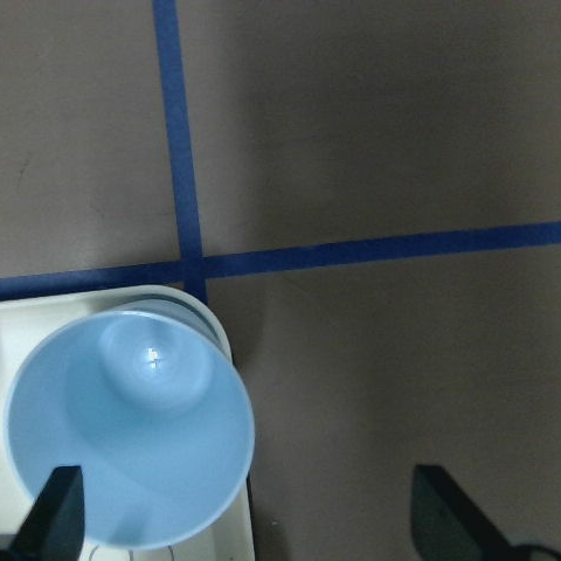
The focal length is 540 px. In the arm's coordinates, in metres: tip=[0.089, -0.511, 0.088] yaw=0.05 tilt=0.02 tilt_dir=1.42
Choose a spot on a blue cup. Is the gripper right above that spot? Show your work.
Blue cup: pixel (131, 396)
Where the gripper would land: (250, 459)
Gap right in the picture ≈ -0.049 m
Gap up in the picture ≈ -0.002 m
Picture right, in the arm's axes = (cos(yaw), sin(yaw)) = (cos(0.05), sin(0.05)) = (0.999, 0.050)
Picture up, in the arm's axes = (-sin(yaw), cos(yaw)) = (-0.050, 0.999)
Move = gap right × picture right + gap up × picture up = -0.049 × (0.999, 0.050) + (-0.002) × (-0.050, 0.999) = (-0.049, -0.004) m
Goal = tip + move = (0.089, -0.511) + (-0.049, -0.004) = (0.040, -0.515) m
Length of the move = √((-0.049)² + (-0.004)²) = 0.049 m
Lined up (within 0.02 m)? 0.049 ≥ 0.02, so no
